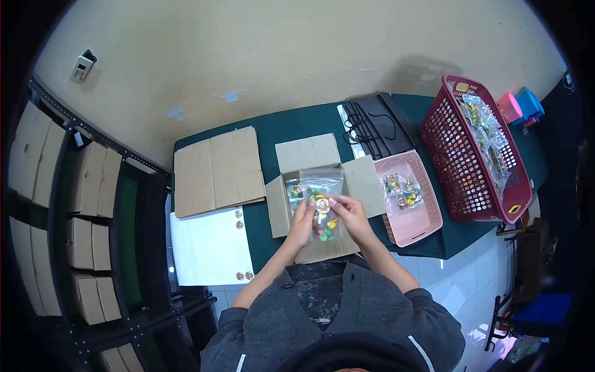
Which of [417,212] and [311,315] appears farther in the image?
[417,212]

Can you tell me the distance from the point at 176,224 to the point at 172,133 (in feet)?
1.377

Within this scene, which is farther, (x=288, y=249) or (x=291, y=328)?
(x=288, y=249)

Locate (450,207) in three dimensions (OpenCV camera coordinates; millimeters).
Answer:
(604, 73, 586)

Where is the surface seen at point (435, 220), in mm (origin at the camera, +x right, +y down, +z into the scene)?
(533, 123, 604)

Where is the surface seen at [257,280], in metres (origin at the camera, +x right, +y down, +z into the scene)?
(-0.099, 0.212, 0.394)

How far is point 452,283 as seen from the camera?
3.929 ft

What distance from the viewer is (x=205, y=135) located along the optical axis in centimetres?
76.3

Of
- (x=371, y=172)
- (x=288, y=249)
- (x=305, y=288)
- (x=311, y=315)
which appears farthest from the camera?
(x=371, y=172)

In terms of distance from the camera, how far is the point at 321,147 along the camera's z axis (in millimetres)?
604

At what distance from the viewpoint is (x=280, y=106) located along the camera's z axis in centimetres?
76.0

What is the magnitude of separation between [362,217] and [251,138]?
1.730 feet

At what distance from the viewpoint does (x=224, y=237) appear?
66.0 centimetres

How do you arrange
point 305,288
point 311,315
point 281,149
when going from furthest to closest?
point 281,149 → point 305,288 → point 311,315

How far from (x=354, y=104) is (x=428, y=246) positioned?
0.667 metres

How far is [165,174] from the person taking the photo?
3.229 feet

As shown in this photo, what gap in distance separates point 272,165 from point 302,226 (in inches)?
14.87

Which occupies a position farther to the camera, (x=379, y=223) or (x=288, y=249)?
(x=379, y=223)

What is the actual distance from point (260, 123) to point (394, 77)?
2.071ft

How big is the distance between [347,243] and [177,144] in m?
0.868

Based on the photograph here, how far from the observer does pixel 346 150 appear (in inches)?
29.11

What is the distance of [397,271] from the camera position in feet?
1.165

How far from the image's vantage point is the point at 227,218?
0.675 metres
